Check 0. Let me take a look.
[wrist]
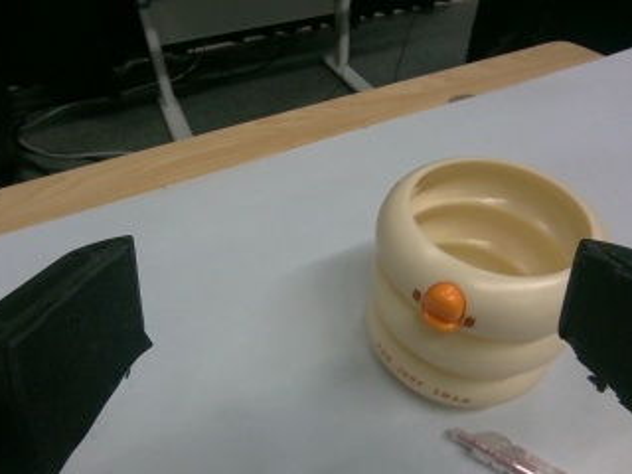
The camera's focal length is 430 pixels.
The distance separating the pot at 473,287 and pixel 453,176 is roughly eight centimetres.
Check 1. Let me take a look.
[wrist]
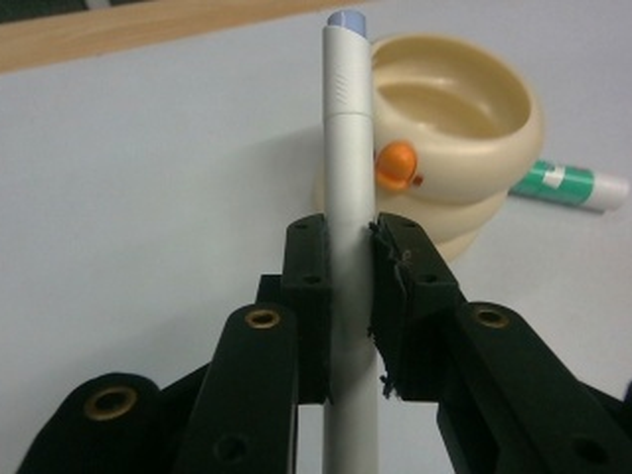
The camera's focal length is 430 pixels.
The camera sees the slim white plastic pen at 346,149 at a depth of ten centimetres.
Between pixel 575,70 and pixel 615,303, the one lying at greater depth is pixel 575,70.
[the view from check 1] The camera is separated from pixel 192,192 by twenty-seven centimetres.
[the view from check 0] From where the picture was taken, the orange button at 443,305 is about seventeen centimetres away.
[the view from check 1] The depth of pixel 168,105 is thirty-one centimetres.
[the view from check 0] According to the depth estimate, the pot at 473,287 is sixteen centimetres from the camera.
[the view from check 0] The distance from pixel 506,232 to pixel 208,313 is eighteen centimetres.
